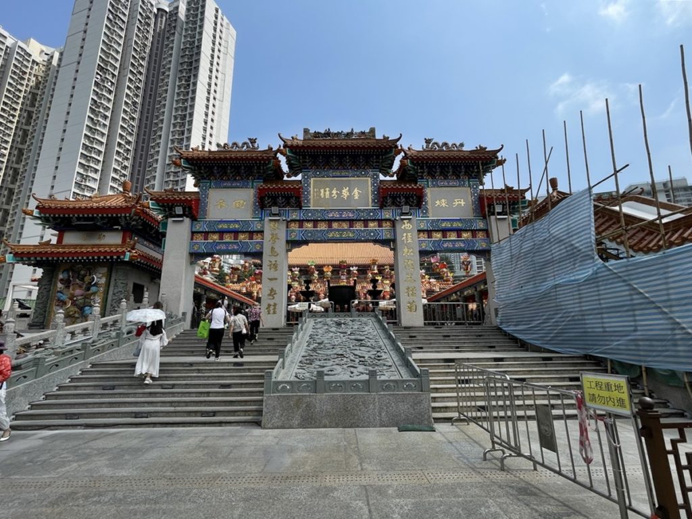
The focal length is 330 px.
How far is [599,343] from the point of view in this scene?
8.09 m

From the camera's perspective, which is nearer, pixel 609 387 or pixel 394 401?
pixel 609 387

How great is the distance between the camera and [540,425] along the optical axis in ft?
12.0

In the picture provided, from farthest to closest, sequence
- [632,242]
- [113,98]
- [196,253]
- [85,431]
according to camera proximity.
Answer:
1. [113,98]
2. [196,253]
3. [632,242]
4. [85,431]

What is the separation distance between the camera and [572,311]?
29.7 ft

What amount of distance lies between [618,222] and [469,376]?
8.29 m

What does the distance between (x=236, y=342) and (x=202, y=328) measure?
234 centimetres

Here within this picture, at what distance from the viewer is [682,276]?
612 centimetres

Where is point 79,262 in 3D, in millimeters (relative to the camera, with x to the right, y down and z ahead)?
(-12811, 146, 15797)

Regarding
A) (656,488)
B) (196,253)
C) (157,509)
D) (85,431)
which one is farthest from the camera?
(196,253)

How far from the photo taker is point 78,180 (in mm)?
49844

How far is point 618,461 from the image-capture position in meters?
2.80

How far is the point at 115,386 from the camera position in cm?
762

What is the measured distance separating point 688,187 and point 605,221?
247 feet

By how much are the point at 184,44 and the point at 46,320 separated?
79.2 m

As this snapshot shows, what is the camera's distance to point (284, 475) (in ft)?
12.7

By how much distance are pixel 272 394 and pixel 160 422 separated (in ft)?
7.49

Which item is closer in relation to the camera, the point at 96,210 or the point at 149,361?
the point at 149,361

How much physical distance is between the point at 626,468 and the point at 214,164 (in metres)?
17.5

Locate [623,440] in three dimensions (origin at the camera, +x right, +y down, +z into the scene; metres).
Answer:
(4.42, 2.89, 5.23)

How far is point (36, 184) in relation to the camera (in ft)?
164

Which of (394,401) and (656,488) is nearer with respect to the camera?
(656,488)

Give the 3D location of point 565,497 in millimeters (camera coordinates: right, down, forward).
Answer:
(2203, 2387, 3303)
